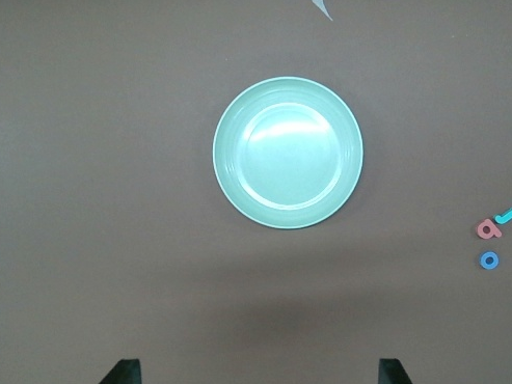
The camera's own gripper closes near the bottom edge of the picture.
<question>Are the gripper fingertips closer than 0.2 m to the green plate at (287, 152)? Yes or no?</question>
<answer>no</answer>
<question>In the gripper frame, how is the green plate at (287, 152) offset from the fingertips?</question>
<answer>0.010 m to the right, 0.116 m up, 0.394 m forward</answer>
